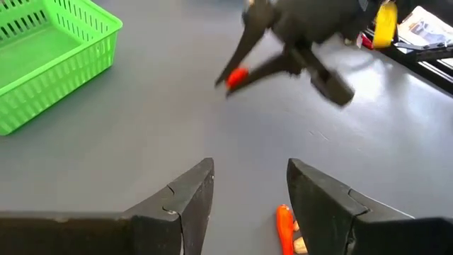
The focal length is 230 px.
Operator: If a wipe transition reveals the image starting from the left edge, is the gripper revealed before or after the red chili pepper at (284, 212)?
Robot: before
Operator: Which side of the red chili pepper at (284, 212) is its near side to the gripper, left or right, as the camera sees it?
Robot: left
